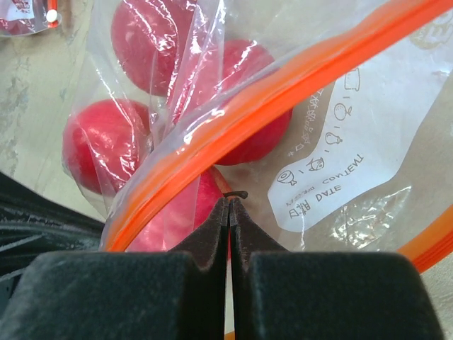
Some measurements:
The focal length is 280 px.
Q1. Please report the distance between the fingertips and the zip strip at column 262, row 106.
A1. It's 6.9 centimetres.

